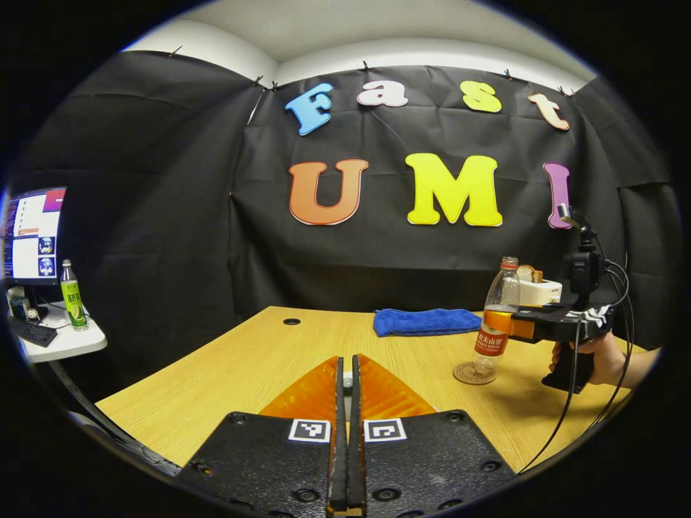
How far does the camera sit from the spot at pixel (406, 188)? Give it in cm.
About 75.2 centimeters.

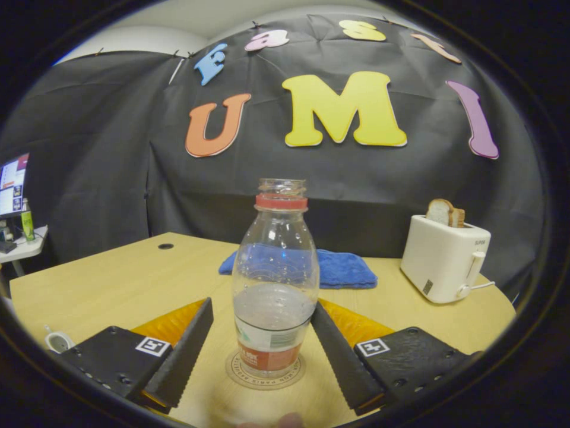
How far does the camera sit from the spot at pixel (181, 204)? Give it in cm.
About 75.1 centimeters.

